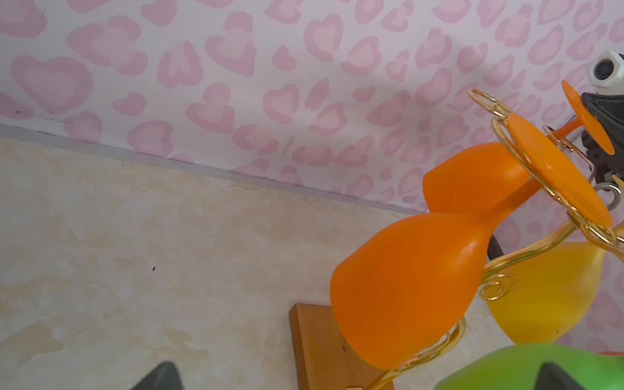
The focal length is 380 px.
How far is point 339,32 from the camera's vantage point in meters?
0.506

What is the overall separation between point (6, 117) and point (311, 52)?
0.367m

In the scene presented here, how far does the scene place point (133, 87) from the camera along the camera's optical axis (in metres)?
0.488

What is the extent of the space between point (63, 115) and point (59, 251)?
177 mm

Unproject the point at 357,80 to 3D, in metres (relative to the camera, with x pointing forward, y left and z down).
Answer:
(0.570, -0.072, -0.167)

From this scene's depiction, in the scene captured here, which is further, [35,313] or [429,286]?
[35,313]

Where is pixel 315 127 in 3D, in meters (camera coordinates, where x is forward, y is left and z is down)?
(0.610, -0.007, -0.103)

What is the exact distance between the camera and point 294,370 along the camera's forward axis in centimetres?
43.7

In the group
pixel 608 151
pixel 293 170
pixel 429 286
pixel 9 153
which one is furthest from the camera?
pixel 293 170

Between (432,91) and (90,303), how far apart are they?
54.6cm

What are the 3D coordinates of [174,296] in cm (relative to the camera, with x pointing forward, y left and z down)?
(42.7, 14.3, 9.9)

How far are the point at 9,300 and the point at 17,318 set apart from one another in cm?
1.7

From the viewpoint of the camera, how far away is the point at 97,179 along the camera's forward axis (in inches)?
18.62

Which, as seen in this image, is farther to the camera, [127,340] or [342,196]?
[342,196]

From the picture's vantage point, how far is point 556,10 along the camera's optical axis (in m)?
0.576

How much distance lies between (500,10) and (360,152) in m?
0.317

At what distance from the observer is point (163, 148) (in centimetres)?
56.1

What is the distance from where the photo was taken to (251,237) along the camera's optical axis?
532 millimetres

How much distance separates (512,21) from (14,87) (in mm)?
683

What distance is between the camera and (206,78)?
503mm

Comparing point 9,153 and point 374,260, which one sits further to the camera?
point 9,153

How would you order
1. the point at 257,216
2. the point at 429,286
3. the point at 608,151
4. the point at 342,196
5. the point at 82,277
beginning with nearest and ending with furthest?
the point at 429,286 < the point at 608,151 < the point at 82,277 < the point at 257,216 < the point at 342,196

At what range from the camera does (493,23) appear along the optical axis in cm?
56.1
